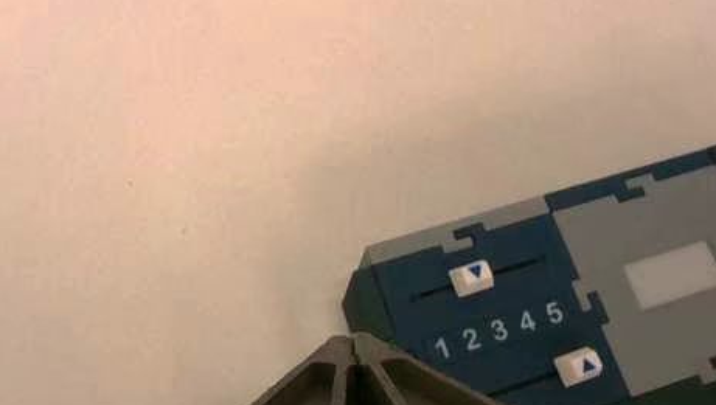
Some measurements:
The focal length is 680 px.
Depth check: which is nearer the camera, the surface at (710, 318) or the surface at (229, 118)?
Answer:
The surface at (710, 318)
How far are the surface at (392, 65) and the surface at (622, 250) from each other?
Answer:
8.2 inches
I'd like the distance from the camera to the surface at (480, 354).
Answer:
13.0 inches
dist the surface at (395, 155) to the surface at (229, 118)?
Answer:
4.5 inches
Find which of the surface at (392, 65) and the surface at (622, 250) lies farther from the camera.
Answer:
The surface at (392, 65)
